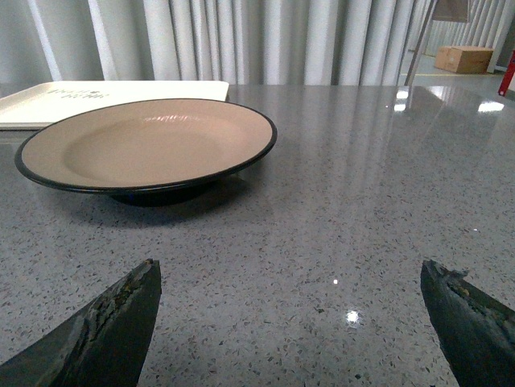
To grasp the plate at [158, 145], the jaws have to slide left.
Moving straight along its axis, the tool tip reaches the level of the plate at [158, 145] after 25.5 cm.
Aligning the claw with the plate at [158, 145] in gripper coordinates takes 11.8 cm left and 5.7 cm down.
